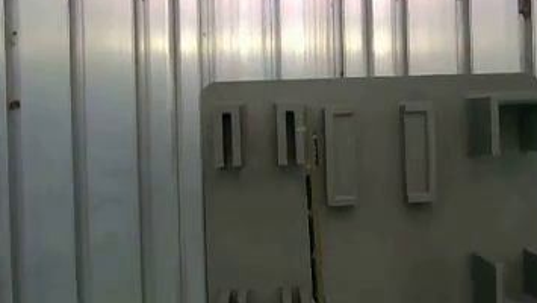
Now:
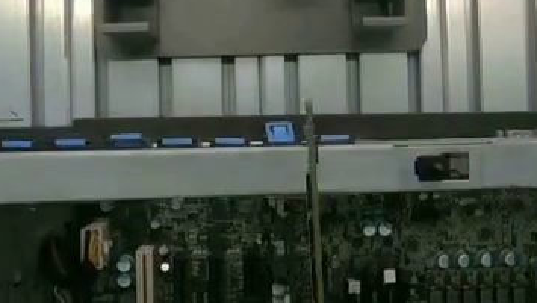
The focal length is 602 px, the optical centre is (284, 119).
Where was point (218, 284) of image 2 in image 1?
out of view
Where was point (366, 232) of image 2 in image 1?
out of view
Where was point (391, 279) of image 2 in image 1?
out of view
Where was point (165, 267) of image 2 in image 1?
out of view
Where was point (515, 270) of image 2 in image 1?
out of view
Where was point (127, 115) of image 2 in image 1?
out of view
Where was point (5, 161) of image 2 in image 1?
out of view
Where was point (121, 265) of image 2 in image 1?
out of view
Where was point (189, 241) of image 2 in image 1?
out of view
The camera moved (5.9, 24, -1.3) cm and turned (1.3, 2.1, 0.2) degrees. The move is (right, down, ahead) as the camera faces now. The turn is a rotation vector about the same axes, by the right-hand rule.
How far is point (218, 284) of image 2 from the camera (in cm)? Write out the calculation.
Match in image 1: out of view, so can't triangulate
Estimated depth: about 35.5 cm
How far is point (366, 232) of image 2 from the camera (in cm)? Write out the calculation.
Match in image 1: out of view, so can't triangulate
Estimated depth: about 35.4 cm
